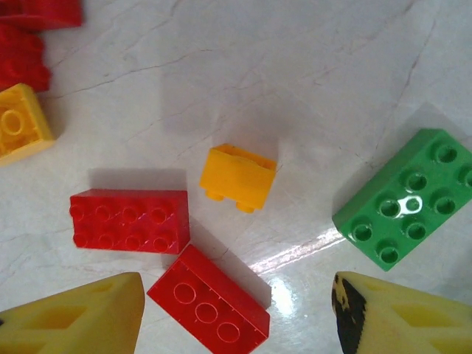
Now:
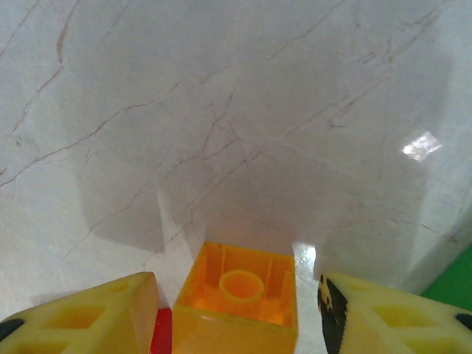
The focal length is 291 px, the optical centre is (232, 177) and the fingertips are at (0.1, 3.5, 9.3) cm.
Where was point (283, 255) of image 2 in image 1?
[271, 160]
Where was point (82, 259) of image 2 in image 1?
[138, 145]
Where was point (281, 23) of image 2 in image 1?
[298, 22]
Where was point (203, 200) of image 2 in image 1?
[231, 116]
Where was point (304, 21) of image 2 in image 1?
[311, 23]
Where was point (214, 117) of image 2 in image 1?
[251, 66]
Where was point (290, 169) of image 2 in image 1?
[287, 105]
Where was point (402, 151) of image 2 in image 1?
[350, 105]
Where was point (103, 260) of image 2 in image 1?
[153, 148]
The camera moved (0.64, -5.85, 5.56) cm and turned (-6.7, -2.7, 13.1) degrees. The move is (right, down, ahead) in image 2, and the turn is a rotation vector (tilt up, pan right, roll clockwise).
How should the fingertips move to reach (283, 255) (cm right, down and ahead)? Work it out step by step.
Same point in image 1: (271, 160)
Lens distortion: small
Corrected for the turn = (271, 160) rotated by (6.7, 2.7, -13.1) degrees = (277, 115)
Parallax in y = 115 - 255 = -140 px
Pixels from centre = 115 - 177 = -62 px
Depth = (focal length * move down - pixels from centre * move ahead) / parallax = (291 * (-5.85) - (-62) * 5.56) / (-140) = (-1702.35 - (-344.72)) / (-140) = -1357.63 / (-140) = 9.7 cm
Right of the camera = (x - centre x) * depth / focal length = (283 - 232) * 9.7 / 291 = 1.7 cm
Down from the camera = (y - centre y) * depth / focal length = (255 - 177) * 9.7 / 291 = 2.6 cm
Offset = (right, down, depth) - fingertips = (1.7, 2.6, 9.7) - (0.1, 3.5, 9.3) = (1.6, -0.9, 0.4) cm
Is that point where the fingertips would close? maybe
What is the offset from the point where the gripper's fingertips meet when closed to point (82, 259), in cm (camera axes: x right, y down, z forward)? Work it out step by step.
Same point in image 1: (138, 145)
Lens distortion: small
Corrected for the turn = (138, 145) rotated by (6.7, 2.7, -13.1) degrees = (143, 132)
Parallax in y = 132 - 259 = -127 px
Pixels from centre = 132 - 177 = -45 px
Depth = (focal length * move down - pixels from centre * move ahead) / parallax = (291 * (-5.85) - (-45) * 5.56) / (-127) = (-1702.35 - (-250.2)) / (-127) = -1452.15 / (-127) = 11.4 cm
Right of the camera = (x - centre x) * depth / focal length = (82 - 232) * 11.4 / 291 = -5.9 cm
Down from the camera = (y - centre y) * depth / focal length = (259 - 177) * 11.4 / 291 = 3.2 cm
Offset = (right, down, depth) - fingertips = (-5.9, 3.2, 11.4) - (0.1, 3.5, 9.3) = (-6.0, -0.3, 2.1) cm
Is that point where the fingertips would close? no
